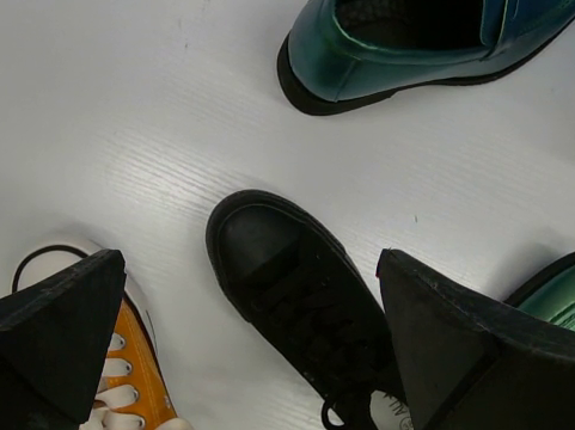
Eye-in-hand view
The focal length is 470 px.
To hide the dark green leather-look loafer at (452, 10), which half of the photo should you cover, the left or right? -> right
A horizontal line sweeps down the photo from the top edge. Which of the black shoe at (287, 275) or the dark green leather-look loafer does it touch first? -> the dark green leather-look loafer
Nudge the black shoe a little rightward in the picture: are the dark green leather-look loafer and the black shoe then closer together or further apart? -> closer together
